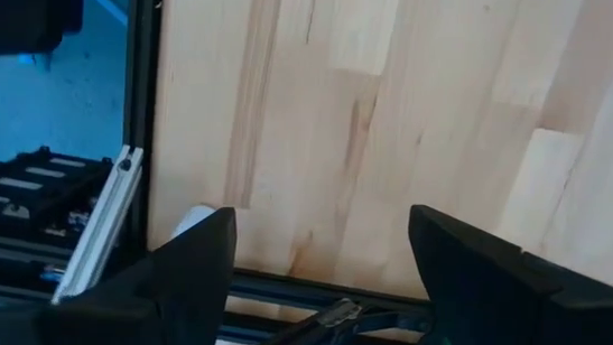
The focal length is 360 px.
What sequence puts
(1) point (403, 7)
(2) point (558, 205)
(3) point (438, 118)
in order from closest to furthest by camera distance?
(1) point (403, 7) → (3) point (438, 118) → (2) point (558, 205)

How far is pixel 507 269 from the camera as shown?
69 mm

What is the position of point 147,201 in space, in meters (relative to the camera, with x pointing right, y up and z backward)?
(-0.156, -0.028, -0.352)

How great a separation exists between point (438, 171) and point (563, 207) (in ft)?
0.395

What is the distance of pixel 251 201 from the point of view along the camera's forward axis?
13.70 inches

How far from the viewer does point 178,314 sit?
6.4 centimetres

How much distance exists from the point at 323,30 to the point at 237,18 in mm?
72

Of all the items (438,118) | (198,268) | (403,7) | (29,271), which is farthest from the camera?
(29,271)

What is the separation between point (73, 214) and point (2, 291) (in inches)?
3.69

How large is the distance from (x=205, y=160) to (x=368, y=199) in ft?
0.510

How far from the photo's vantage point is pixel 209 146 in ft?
1.089

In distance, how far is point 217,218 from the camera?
94 mm

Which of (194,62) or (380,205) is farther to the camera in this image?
(380,205)

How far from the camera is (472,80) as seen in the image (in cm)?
30.5

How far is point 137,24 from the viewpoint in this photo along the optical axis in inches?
11.65

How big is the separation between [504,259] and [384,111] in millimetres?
254

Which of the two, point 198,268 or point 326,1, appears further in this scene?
point 326,1

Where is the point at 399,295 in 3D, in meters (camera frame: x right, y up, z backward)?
(0.094, -0.124, -0.375)

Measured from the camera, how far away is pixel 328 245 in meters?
0.360

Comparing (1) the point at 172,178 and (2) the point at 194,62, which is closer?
(2) the point at 194,62

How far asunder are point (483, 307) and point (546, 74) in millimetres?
298

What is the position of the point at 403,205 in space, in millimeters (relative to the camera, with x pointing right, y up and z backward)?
(90, -30, -343)

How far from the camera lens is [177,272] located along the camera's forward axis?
6.6 cm
